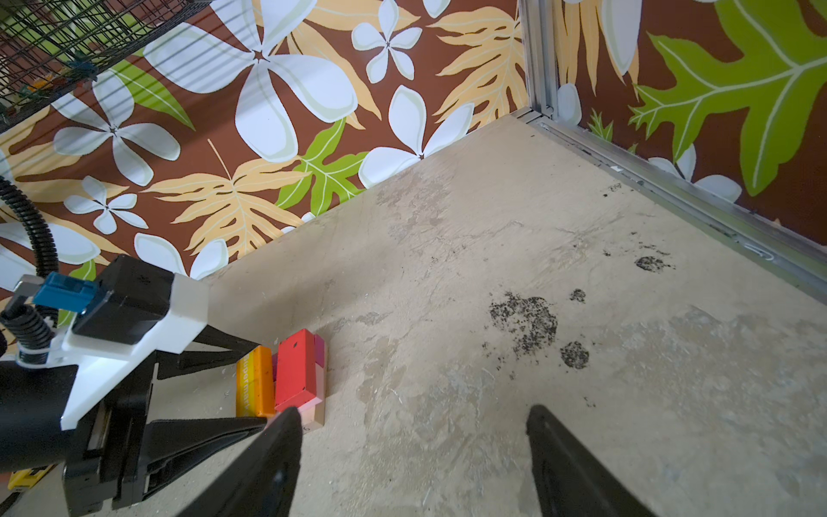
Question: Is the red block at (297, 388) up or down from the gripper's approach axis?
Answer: Shift down.

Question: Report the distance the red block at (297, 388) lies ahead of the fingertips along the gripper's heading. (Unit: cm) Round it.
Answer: Approximately 10 centimetres.

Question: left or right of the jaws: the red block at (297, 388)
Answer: Looks like left.

